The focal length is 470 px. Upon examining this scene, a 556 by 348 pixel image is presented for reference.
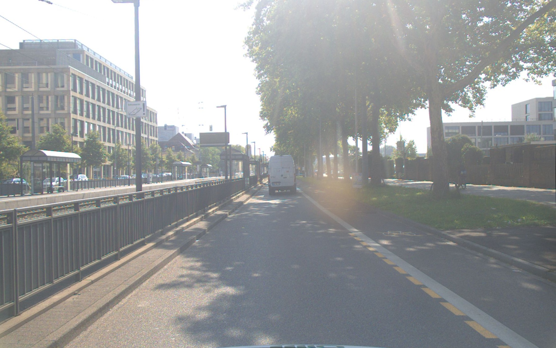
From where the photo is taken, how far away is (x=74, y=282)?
18.5 feet

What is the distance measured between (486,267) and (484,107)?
28654 mm

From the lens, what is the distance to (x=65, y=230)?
5.38m

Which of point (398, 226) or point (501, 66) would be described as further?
point (501, 66)

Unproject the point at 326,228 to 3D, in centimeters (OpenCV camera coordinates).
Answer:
(120, 151, 1284)

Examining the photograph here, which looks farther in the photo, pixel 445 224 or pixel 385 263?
pixel 445 224

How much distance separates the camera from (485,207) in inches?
620

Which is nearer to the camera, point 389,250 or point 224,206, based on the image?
point 389,250

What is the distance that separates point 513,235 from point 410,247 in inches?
102

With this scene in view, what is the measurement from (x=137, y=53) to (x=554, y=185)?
25.3 meters

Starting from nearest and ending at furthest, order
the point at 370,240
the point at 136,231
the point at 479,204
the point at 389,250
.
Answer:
the point at 136,231
the point at 389,250
the point at 370,240
the point at 479,204

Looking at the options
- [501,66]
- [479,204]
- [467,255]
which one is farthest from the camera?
[501,66]

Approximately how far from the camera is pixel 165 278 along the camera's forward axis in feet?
22.0

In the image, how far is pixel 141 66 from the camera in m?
9.15

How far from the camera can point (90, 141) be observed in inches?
2870

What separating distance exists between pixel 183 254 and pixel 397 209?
33.4 ft

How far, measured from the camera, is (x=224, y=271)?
7.28m

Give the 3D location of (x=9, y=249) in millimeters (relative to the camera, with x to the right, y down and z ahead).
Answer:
(-2501, 683, 4288)

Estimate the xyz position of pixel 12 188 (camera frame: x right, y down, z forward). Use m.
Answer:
(-17.85, 1.07, 30.86)

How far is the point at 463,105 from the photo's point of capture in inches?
1361

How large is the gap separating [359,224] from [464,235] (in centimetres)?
362

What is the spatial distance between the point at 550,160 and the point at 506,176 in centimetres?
531

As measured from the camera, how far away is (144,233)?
338 inches
